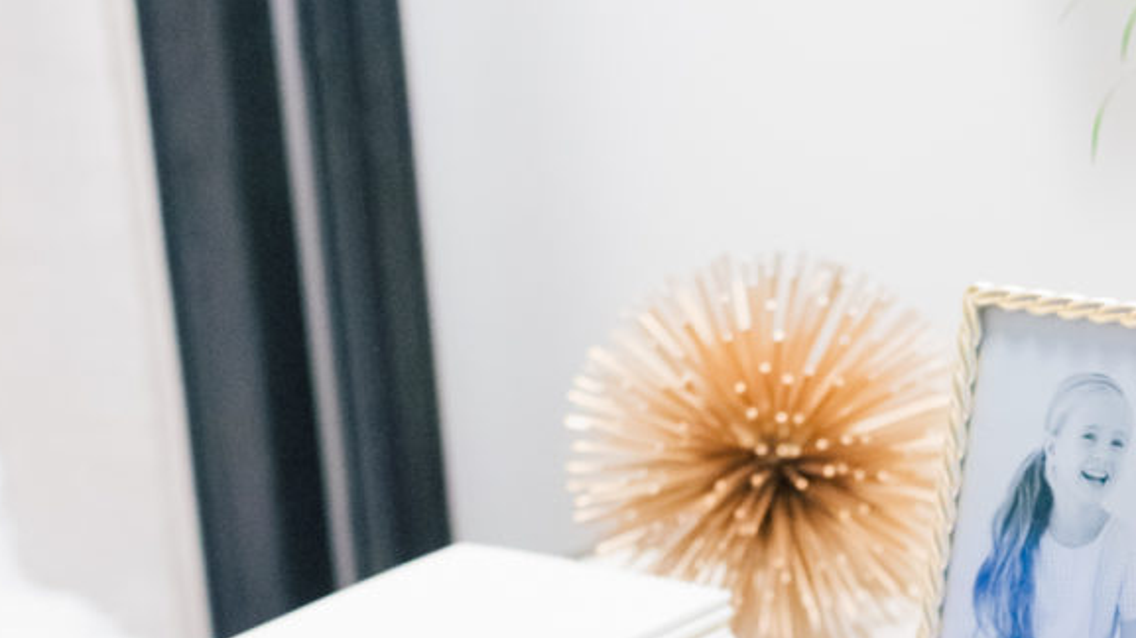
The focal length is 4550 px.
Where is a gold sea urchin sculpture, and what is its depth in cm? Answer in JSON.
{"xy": [766, 447], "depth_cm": 171.1}
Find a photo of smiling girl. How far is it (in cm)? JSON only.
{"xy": [1072, 538], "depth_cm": 152.6}
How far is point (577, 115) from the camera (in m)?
2.013
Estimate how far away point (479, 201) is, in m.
2.067
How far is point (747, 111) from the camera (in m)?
1.955
